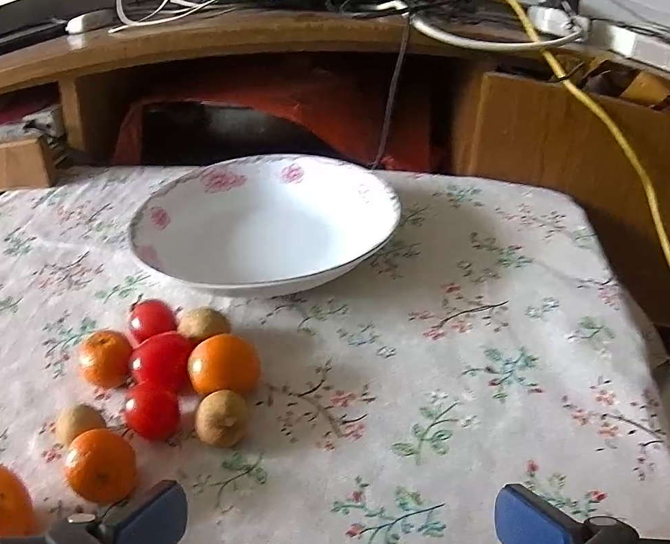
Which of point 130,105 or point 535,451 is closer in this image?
point 535,451

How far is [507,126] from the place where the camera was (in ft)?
1.391

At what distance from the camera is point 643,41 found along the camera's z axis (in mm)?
481

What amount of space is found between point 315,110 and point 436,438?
1.277ft

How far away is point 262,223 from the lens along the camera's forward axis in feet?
1.242

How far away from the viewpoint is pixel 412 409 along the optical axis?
241 millimetres

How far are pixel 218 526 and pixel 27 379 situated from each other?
0.512 ft

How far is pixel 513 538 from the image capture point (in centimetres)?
10.9

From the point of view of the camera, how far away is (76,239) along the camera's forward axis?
15.05 inches

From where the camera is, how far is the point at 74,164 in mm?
510

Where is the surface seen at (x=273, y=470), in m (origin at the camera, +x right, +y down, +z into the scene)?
(-0.028, 0.088, 0.213)

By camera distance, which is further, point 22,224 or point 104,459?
point 22,224

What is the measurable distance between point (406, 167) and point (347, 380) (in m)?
0.349

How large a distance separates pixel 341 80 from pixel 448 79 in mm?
150

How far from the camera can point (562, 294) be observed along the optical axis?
0.308 m

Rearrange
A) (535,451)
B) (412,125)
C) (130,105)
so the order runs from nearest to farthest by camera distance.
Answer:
1. (535,451)
2. (130,105)
3. (412,125)

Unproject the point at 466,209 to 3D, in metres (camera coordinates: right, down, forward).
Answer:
(0.106, -0.053, 0.405)

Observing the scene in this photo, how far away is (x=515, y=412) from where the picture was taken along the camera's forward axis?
23.5 centimetres

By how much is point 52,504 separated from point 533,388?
0.248 metres

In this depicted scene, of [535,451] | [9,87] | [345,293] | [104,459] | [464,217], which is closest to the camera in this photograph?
[104,459]

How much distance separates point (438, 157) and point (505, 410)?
0.460m

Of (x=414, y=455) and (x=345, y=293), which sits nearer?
(x=414, y=455)

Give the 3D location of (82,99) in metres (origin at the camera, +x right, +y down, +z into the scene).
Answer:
(-0.266, -0.197, 0.478)
